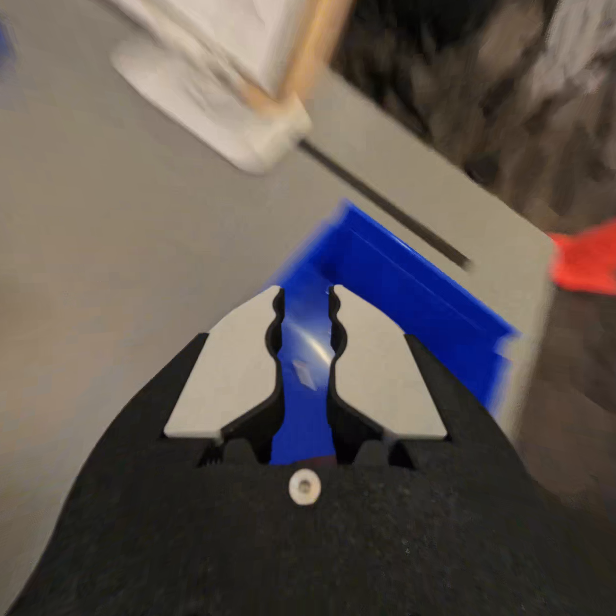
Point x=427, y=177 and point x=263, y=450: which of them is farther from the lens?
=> point x=427, y=177
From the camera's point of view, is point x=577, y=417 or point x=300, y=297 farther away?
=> point x=577, y=417
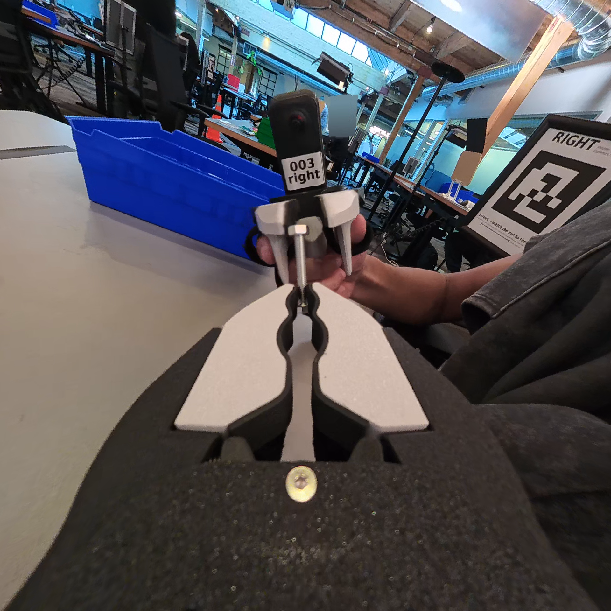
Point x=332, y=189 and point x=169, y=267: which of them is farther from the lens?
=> point x=169, y=267
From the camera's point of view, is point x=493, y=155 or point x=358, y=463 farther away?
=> point x=493, y=155
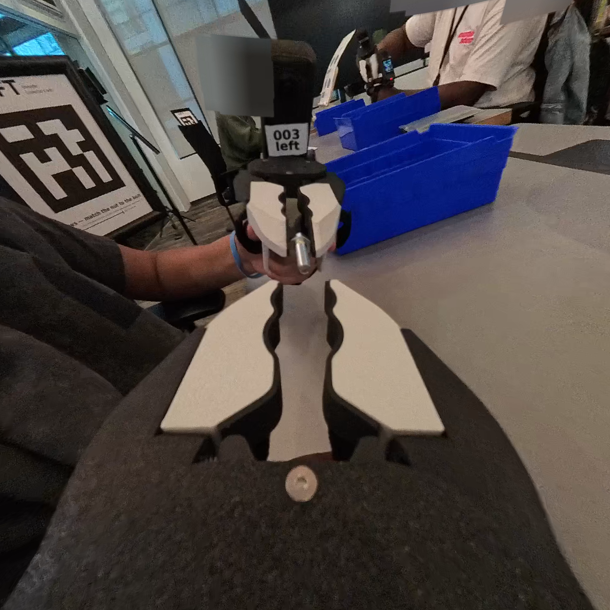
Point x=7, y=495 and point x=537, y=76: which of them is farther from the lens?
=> point x=537, y=76
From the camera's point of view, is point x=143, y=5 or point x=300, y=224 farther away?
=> point x=143, y=5
